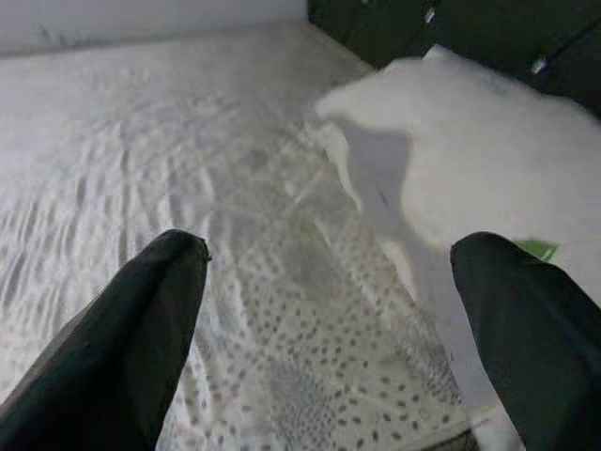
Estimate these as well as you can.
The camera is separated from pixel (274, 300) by 18 inches.
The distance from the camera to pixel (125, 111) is 34 inches.
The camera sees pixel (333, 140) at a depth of 24 inches.
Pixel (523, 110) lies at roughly 18 inches from the camera.
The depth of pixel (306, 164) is 27 inches.
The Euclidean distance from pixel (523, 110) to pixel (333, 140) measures 10 inches.
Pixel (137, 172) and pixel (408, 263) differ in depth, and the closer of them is pixel (408, 263).
